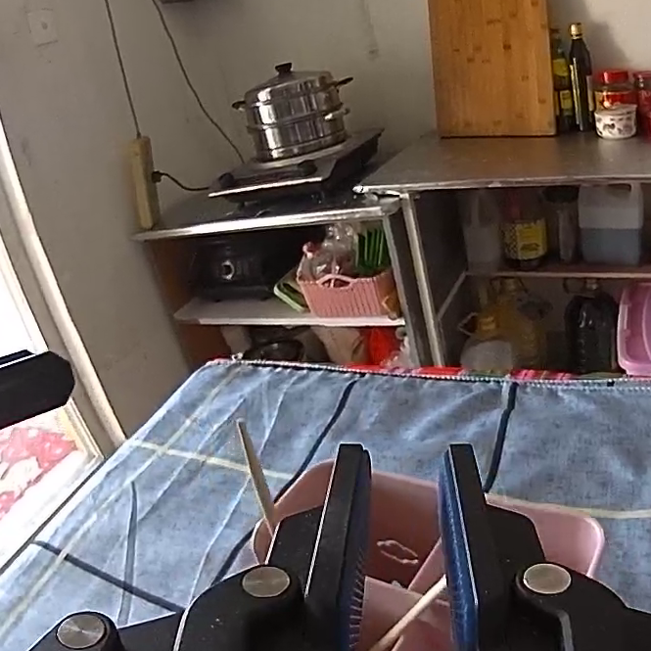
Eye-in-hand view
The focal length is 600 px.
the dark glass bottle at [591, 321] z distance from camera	60 inches
